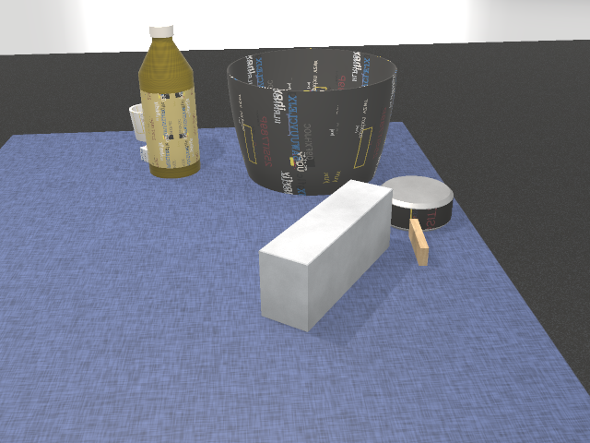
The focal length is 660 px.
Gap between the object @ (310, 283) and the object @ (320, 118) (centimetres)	9.6 cm
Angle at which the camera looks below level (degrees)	27 degrees
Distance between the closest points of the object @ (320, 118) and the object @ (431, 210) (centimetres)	4.9 cm
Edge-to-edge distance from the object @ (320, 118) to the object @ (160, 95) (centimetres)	4.5 cm
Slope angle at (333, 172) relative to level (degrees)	78 degrees
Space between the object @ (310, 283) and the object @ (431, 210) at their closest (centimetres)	3.9 cm
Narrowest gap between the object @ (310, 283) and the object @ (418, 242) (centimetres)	2.5 cm
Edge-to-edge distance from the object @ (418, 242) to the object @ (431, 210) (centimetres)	0.4 cm
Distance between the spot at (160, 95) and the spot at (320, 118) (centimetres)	21.1 cm
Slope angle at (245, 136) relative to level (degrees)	81 degrees
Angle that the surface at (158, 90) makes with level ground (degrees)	90 degrees
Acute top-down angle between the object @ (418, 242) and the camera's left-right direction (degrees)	90 degrees
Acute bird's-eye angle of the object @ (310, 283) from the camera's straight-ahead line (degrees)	31 degrees
